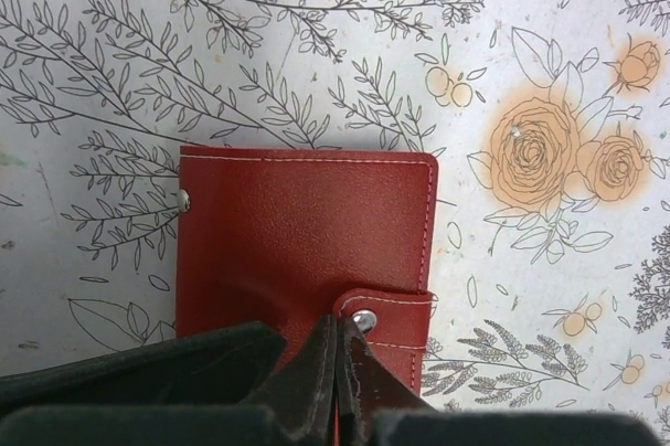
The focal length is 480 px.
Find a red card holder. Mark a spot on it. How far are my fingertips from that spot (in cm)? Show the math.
Where the fingertips would meet: at (337, 329), depth ≈ 14.9 cm
Red card holder: at (307, 221), depth ≈ 14.7 cm
Ahead = object depth − fingertip depth = 14.7 − 14.9 = -0.2 cm
Right of the fingertips ≈ -0.9 cm
Down from the fingertips ≈ -3.3 cm
Total distance = √(ahead² + right² + down²) = √((-0.2)² + (-0.9)² + (-3.3)²) = 3.4 cm
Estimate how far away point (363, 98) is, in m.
0.156
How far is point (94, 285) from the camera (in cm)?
14.6
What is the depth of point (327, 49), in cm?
14.9
